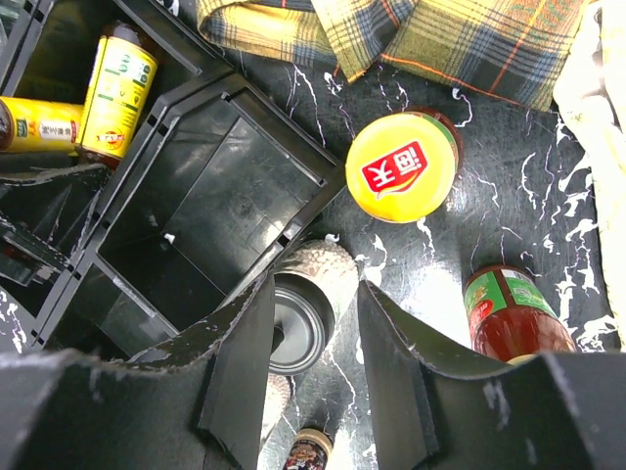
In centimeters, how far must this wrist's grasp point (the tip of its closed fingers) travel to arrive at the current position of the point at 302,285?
9.4

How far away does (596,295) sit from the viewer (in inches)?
11.06

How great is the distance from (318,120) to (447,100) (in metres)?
0.099

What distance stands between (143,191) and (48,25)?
130mm

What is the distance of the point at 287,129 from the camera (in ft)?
0.963

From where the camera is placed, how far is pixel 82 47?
0.294m

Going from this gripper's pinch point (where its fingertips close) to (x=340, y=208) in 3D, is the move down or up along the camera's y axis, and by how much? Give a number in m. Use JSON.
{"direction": "up", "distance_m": 0.045}

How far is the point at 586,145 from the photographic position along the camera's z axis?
0.244m

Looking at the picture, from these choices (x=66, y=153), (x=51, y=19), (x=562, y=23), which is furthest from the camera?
(x=66, y=153)

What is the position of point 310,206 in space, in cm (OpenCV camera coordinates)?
(-0.4, -2.3, 26.1)

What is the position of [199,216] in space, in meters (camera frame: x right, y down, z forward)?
(-0.109, -0.021, 0.355)

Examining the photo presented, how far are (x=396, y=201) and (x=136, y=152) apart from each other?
219mm

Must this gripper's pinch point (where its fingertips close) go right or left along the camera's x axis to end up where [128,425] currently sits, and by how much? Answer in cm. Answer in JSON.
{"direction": "left", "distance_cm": 2.1}

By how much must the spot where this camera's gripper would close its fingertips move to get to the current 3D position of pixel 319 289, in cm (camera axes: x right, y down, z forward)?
(0.3, 1.3, 10.2)

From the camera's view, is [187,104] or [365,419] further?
[365,419]

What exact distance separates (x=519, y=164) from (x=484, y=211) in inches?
1.61

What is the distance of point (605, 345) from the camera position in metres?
0.287

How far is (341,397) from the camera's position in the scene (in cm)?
36.5

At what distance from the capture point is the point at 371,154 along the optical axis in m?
0.116

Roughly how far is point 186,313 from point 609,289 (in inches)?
12.73

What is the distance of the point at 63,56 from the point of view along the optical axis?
288 mm

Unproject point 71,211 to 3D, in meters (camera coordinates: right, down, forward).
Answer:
(-0.174, -0.019, 0.269)

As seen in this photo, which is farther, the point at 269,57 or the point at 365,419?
the point at 365,419

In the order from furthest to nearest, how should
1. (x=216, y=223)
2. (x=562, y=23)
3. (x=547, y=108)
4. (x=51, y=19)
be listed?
1. (x=216, y=223)
2. (x=51, y=19)
3. (x=547, y=108)
4. (x=562, y=23)

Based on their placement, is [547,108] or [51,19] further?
[51,19]

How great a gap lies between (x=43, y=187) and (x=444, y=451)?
0.913ft

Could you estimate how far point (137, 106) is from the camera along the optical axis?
303mm
